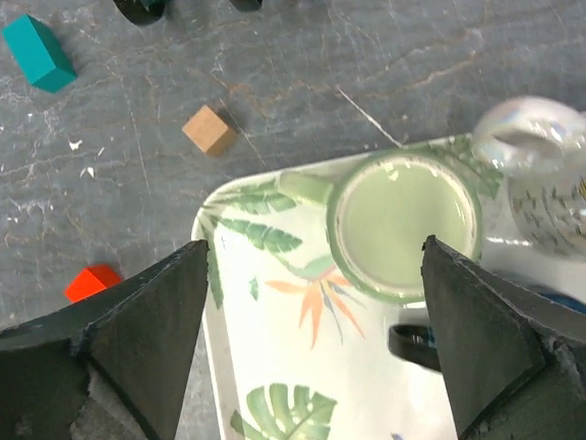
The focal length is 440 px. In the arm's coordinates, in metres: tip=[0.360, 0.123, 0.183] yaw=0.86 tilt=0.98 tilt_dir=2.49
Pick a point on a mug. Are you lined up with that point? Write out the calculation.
Mug: pixel (403, 199)
Where the gripper would land if lowered straight down: (330, 246)
Gap right in the image ≈ 0.038 m
Gap up in the image ≈ 0.023 m
Image right, in the arm's axes = (cos(yaw), sin(yaw)) = (cos(0.86), sin(0.86)) = (0.652, 0.758)
Image up, in the arm's axes = (-sin(yaw), cos(yaw)) = (-0.758, 0.652)
Move = gap right * image right + gap up * image up = 0.038 * (0.652, 0.758) + 0.023 * (-0.758, 0.652) = (0.007, 0.044) m
Goal = tip + move = (0.360, 0.123) + (0.007, 0.044) = (0.367, 0.167) m
Length of the move = sqrt(0.007^2 + 0.044^2) = 0.045 m
Lined up (within 0.02 m)? 0.045 >= 0.02, so no
